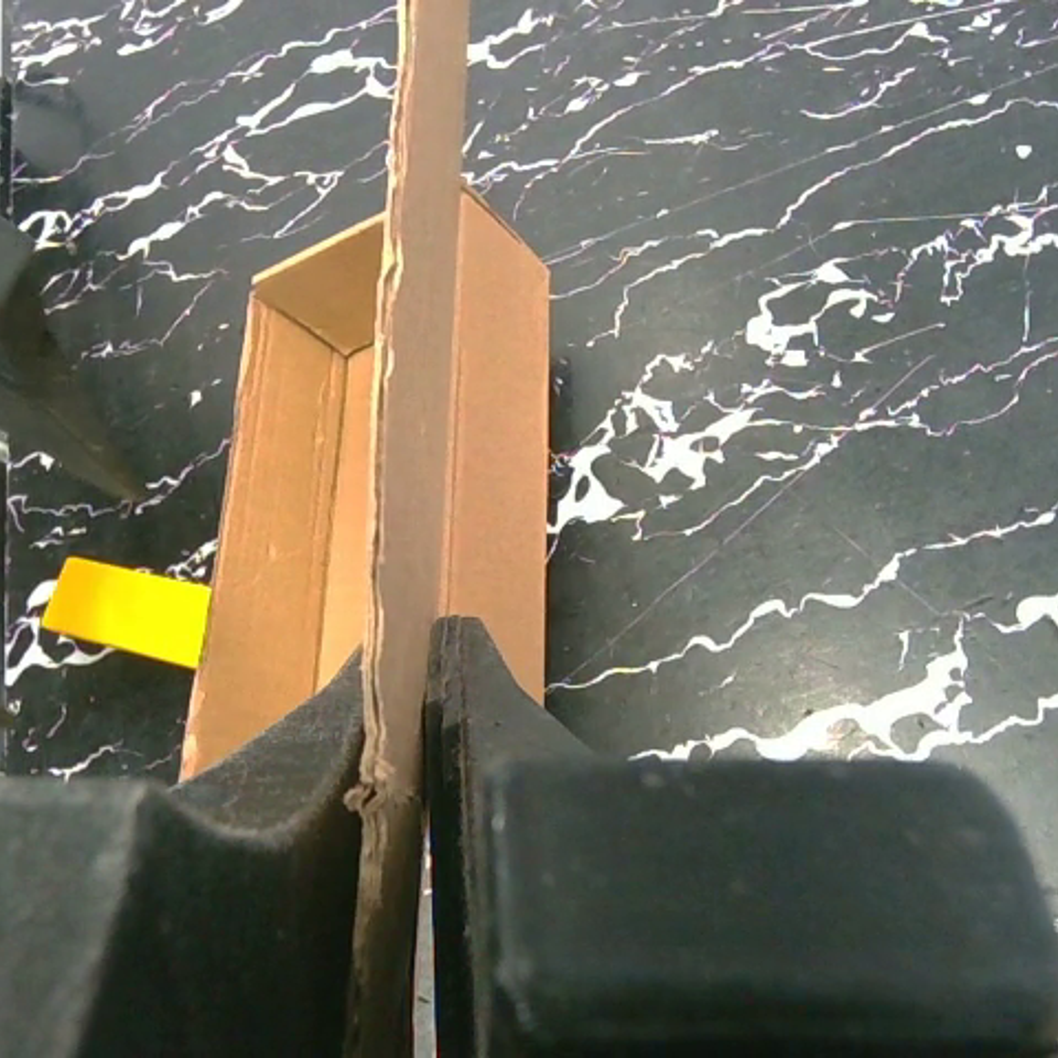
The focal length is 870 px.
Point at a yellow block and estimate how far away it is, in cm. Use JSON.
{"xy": [115, 607], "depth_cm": 31.7}
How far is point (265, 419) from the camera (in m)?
0.297
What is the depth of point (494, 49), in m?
0.376
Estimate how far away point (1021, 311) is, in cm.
26.8
